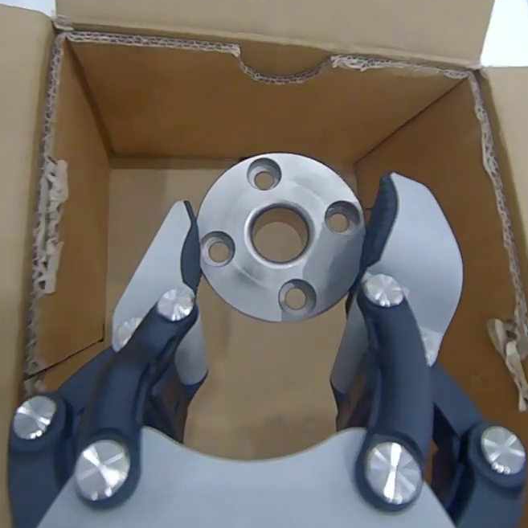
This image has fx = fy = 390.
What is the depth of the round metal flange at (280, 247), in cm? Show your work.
Real size ≈ 5.3 cm
Edge pixels: (280, 153), (280, 321)
Apparent size = 321 - 153 = 168 px
Distance from the camera = focal length · real size / apparent size = 390 · 5.3 / 168 = 12.3 cm
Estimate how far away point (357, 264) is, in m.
0.118
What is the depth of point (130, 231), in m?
0.309
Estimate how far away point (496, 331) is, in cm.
19.7
